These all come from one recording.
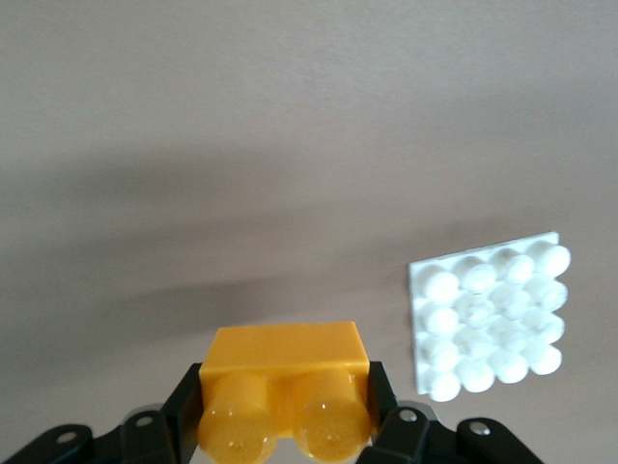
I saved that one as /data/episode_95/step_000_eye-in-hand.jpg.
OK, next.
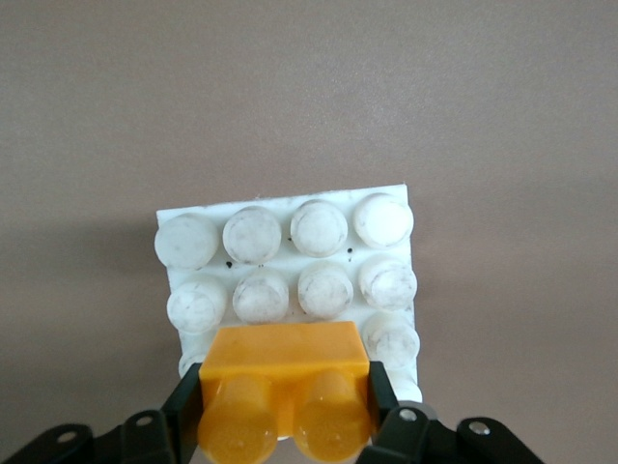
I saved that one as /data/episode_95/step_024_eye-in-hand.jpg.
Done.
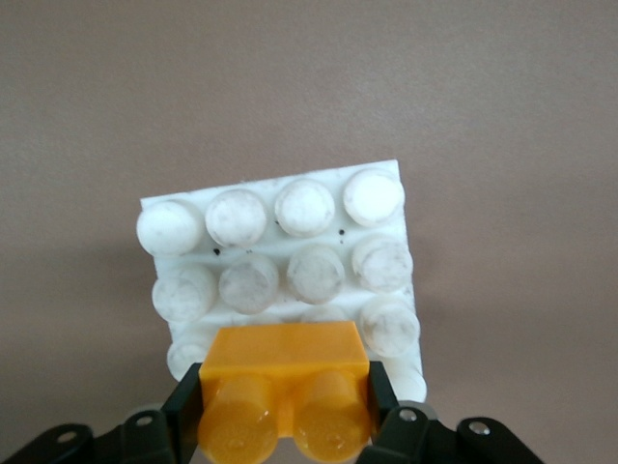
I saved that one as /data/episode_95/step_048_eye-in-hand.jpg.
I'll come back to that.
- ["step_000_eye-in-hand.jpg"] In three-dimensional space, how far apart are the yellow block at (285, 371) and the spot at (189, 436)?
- about 40 millimeters
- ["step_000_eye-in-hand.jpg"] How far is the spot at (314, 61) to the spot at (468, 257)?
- about 185 millimeters
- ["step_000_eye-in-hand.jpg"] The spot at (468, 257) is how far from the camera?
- about 292 millimeters
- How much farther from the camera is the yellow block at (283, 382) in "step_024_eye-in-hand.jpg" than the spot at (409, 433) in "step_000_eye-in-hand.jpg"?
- 32 millimeters
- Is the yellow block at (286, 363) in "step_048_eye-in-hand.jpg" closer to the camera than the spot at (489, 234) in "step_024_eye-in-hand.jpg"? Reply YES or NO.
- YES
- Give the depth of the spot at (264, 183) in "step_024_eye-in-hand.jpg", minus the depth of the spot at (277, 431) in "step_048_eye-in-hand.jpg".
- 64 millimeters
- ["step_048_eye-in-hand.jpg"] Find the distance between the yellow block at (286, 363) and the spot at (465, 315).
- about 110 millimeters
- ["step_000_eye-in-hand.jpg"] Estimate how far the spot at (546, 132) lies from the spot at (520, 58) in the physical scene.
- about 59 millimeters
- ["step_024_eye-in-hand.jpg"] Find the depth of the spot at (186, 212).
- about 188 millimeters
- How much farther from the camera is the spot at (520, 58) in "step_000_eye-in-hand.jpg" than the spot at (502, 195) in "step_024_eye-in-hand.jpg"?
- 58 millimeters
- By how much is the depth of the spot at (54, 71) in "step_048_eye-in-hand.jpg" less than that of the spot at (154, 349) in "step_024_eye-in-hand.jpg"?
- 27 millimeters
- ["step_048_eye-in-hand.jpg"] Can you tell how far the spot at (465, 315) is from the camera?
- about 199 millimeters
